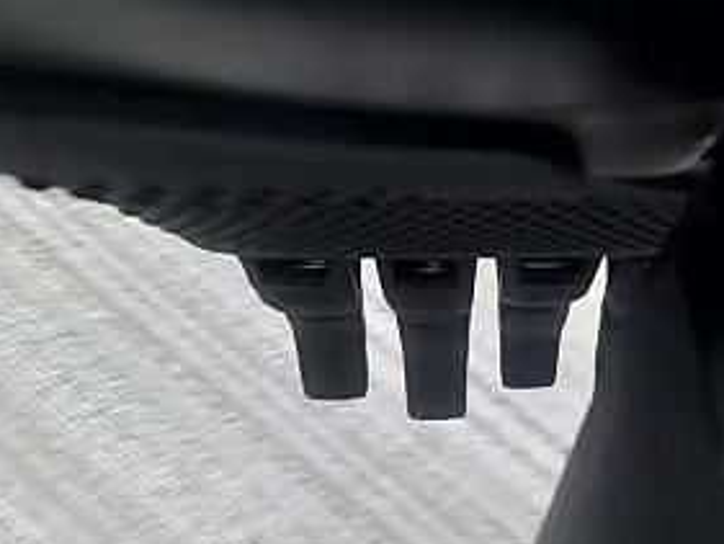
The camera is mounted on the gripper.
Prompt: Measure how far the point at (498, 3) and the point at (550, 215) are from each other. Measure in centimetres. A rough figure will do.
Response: I'd say 3 centimetres.

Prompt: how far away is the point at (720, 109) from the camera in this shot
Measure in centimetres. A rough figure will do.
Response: About 6 centimetres.

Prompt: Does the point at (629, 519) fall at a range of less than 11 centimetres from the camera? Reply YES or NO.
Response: YES

